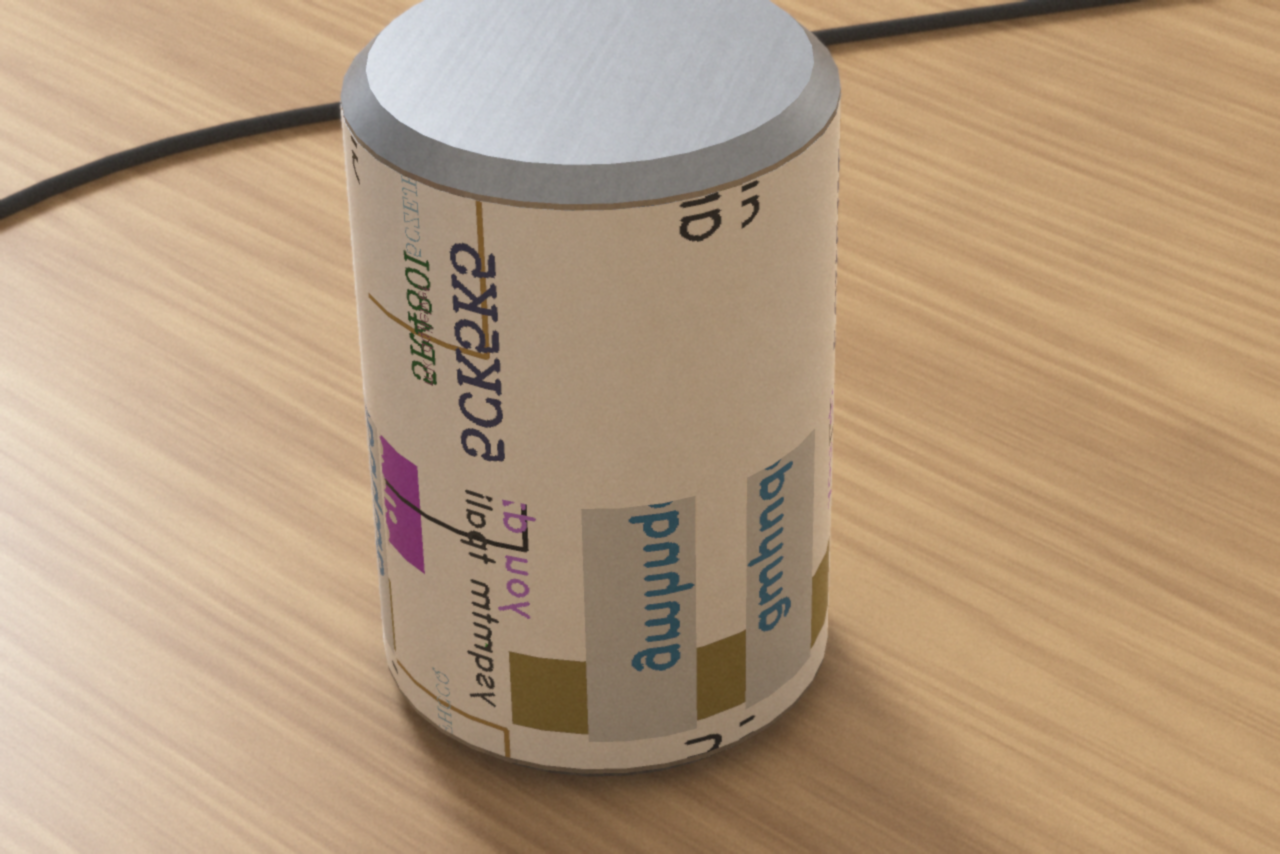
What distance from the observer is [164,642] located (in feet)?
1.63

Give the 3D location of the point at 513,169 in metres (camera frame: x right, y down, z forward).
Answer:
(-0.018, -0.036, 0.407)

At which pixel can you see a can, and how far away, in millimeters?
(598,368), 420 millimeters

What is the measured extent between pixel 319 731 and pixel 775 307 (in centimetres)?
11.0

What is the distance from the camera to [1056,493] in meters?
0.53

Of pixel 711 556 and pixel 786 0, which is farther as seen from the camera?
pixel 786 0

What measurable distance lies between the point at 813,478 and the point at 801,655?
0.03 meters

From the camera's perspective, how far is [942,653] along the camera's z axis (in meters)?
0.49

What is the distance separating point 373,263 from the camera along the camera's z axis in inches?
17.00

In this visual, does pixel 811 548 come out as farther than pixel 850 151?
No

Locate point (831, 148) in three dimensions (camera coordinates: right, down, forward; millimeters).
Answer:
(28, -41, 429)

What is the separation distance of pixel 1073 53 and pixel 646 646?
277 millimetres

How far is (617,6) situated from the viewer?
0.45 metres

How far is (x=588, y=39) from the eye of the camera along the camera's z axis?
439 millimetres

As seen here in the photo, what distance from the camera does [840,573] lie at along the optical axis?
20.12 inches

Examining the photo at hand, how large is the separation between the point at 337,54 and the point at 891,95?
129mm

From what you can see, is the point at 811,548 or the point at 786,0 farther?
the point at 786,0

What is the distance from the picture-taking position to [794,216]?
1.386 feet
